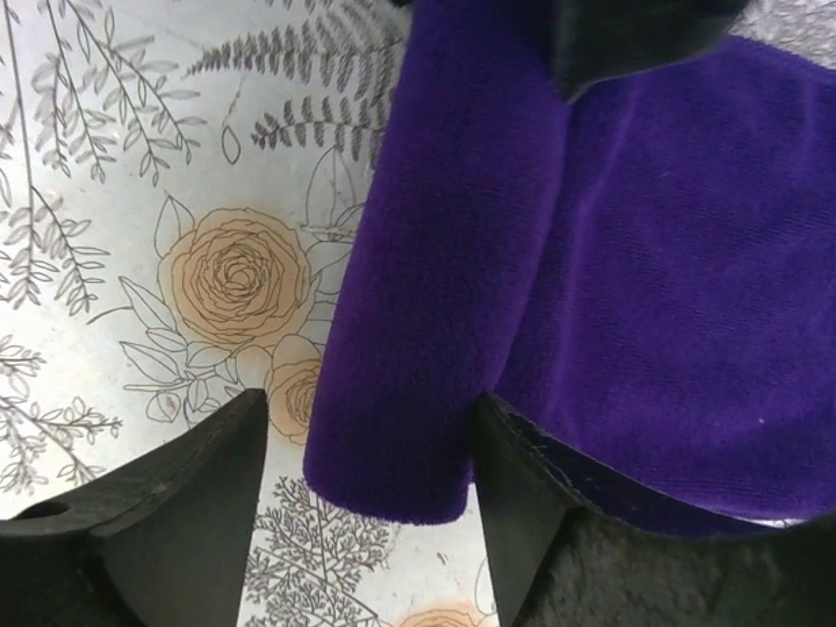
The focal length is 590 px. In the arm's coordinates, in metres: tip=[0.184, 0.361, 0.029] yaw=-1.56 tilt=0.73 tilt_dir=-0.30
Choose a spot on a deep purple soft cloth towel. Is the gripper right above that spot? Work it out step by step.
Deep purple soft cloth towel: at (630, 261)
Spot straight below the gripper: (366, 402)
Offset right in the image ≈ 0.087 m
Offset up in the image ≈ 0.032 m
Image right, in the arm's axes = (cos(yaw), sin(yaw)) = (cos(-1.56), sin(-1.56)) = (0.011, -1.000)
Image up, in the arm's axes = (-sin(yaw), cos(yaw)) = (1.000, 0.011)
Move = offset right × image right + offset up × image up = 0.087 × (0.011, -1.000) + 0.032 × (1.000, 0.011) = (0.033, -0.087) m
New position = tip + move = (0.184, 0.361) + (0.033, -0.087) = (0.217, 0.274) m
Distance to move = √(0.033² + (-0.087)²) = 0.093 m
Lined up (within 0.02 m)? 0.093 ≥ 0.02, so no
